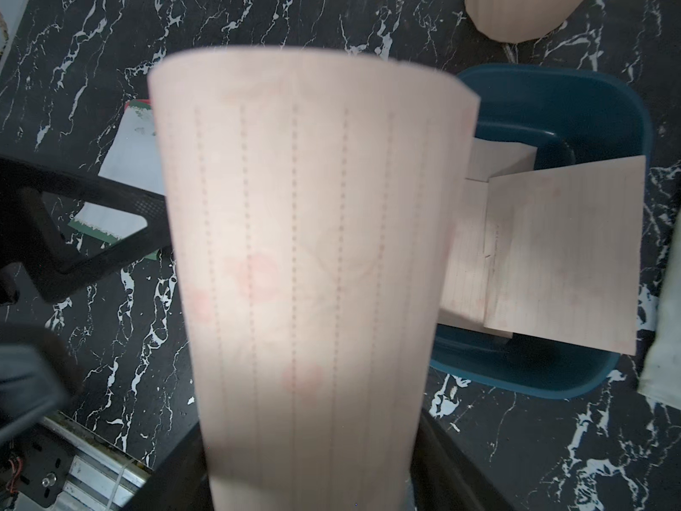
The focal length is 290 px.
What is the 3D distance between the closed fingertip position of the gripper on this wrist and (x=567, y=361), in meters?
0.253

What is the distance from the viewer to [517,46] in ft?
1.053

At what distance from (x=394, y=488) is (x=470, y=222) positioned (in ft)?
0.871

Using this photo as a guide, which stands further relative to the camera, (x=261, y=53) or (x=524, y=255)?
(x=524, y=255)

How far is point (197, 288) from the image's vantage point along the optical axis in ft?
0.179

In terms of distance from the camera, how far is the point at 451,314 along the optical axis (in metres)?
0.295

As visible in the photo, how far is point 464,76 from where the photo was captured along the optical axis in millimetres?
261

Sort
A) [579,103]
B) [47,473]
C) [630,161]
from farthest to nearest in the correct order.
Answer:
1. [47,473]
2. [579,103]
3. [630,161]

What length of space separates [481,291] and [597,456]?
17.0cm

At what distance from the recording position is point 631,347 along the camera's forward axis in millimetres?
222

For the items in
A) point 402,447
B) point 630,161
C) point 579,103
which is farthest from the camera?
point 579,103

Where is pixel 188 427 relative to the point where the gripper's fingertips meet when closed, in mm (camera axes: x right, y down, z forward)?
(-168, 132, 217)

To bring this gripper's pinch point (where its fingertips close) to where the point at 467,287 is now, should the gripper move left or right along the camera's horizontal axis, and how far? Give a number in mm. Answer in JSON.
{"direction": "right", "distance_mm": 131}

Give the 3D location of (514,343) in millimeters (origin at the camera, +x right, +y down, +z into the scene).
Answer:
(166, 79, 289)

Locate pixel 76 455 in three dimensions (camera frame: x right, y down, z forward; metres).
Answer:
(-0.321, 0.226, 0.317)

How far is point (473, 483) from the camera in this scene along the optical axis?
0.215 feet

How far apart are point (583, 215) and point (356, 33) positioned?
289mm

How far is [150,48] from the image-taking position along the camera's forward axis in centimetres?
35.7

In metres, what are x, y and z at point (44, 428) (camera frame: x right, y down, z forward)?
(-0.368, 0.200, 0.322)

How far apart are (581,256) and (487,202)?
0.086 m

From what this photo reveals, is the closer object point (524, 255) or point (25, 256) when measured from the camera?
point (25, 256)

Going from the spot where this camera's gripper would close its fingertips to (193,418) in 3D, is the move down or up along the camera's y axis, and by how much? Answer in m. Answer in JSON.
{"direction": "down", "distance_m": 0.122}

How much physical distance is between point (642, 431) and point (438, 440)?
1.095ft

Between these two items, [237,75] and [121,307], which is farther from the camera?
[121,307]

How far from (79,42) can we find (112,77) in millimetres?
77

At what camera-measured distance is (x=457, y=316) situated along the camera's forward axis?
294 millimetres

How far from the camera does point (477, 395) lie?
29.3 cm
